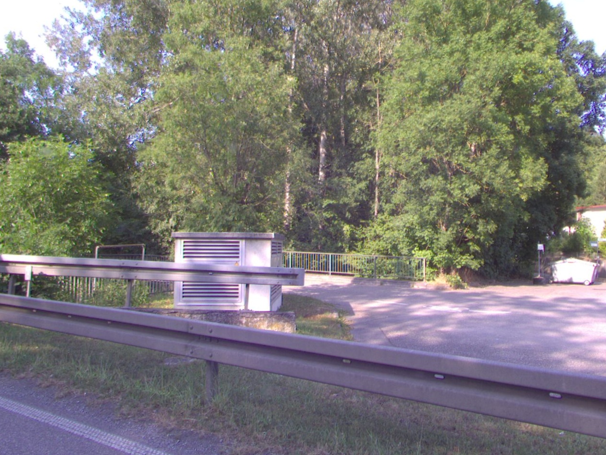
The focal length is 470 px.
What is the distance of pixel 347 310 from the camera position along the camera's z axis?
13349 millimetres

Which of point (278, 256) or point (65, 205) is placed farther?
point (65, 205)

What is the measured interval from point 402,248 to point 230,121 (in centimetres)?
1219

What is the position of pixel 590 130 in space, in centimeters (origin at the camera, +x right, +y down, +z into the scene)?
(1655, -536, 2595)

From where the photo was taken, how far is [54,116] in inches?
1080

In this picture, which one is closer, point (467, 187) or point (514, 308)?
point (514, 308)

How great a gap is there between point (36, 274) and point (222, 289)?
3.36 meters

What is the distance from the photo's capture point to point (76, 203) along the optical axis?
50.7 feet

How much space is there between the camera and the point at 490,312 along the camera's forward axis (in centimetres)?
1329

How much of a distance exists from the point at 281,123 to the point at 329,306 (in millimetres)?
5133

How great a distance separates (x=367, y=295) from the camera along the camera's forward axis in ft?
55.8

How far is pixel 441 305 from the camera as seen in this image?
48.9 ft

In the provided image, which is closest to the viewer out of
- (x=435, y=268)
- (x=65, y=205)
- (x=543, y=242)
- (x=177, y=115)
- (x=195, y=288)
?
(x=195, y=288)

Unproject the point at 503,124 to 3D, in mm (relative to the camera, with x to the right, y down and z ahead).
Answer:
(8236, -4045, 18761)

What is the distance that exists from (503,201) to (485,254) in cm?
412

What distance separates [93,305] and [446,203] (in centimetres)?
1469

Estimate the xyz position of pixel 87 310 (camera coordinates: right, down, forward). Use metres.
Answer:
(-3.50, 1.31, 8.04)

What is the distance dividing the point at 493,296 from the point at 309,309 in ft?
28.6

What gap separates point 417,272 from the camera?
20850mm

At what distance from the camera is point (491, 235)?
2152 cm

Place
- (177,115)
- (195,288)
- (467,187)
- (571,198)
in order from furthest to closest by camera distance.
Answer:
1. (571,198)
2. (467,187)
3. (177,115)
4. (195,288)

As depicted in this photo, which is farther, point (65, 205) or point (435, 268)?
point (435, 268)

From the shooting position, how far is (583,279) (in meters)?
24.9
